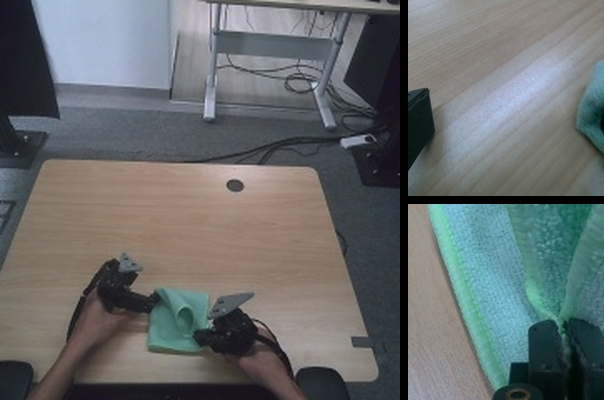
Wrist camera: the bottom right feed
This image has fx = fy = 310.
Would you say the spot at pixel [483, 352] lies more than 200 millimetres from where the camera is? no
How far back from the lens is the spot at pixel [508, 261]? Estimated at 13.0 centimetres.
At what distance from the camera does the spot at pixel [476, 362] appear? Its depth is about 12.7 centimetres.
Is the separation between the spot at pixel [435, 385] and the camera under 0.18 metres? yes
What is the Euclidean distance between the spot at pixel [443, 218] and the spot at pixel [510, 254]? approx 5.0 centimetres
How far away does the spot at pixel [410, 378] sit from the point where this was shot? The depth is 13.3 centimetres.
